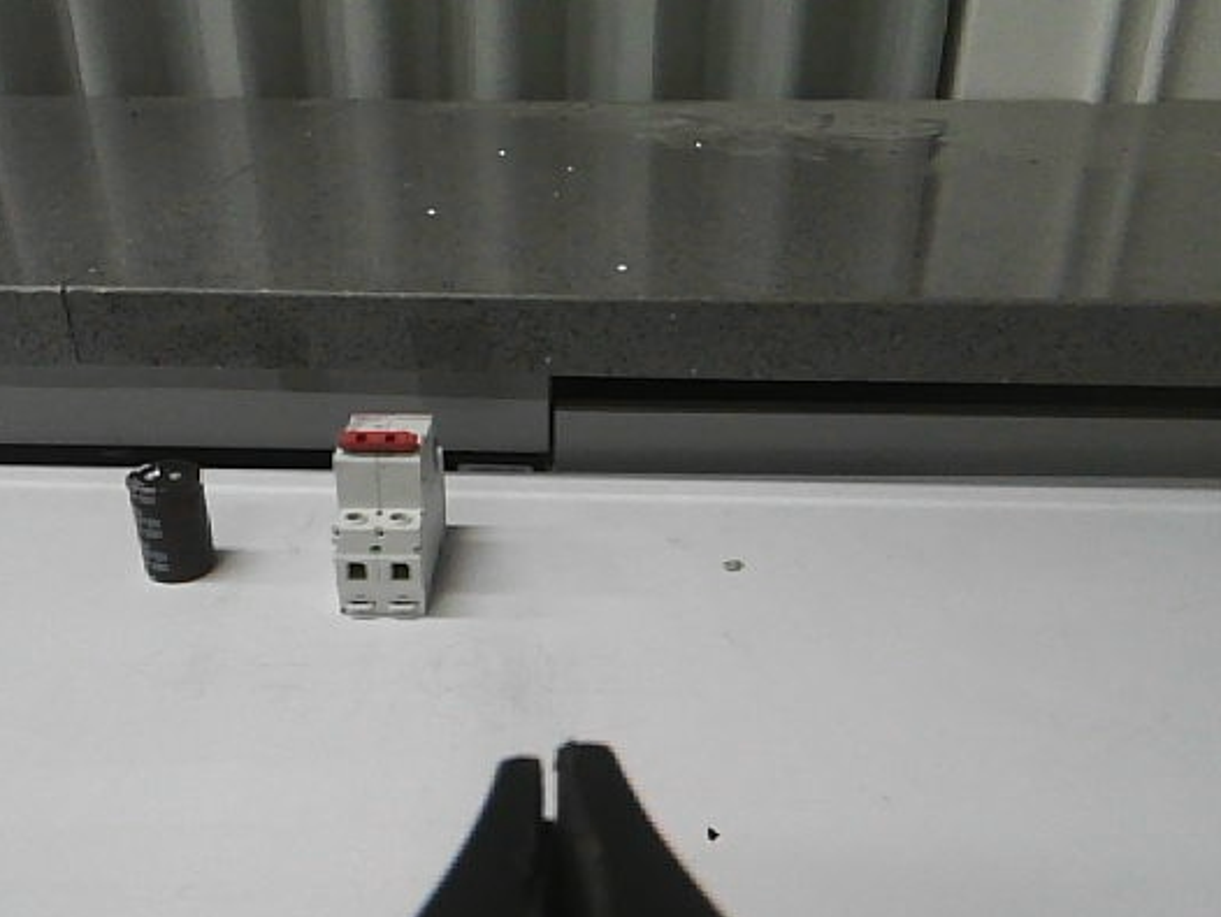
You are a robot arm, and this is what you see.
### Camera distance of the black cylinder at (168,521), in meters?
0.479 meters

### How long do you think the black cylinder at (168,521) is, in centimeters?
5.1 centimeters

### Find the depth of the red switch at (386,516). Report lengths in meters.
0.456 meters

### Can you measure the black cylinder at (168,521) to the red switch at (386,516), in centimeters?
9.7 centimeters

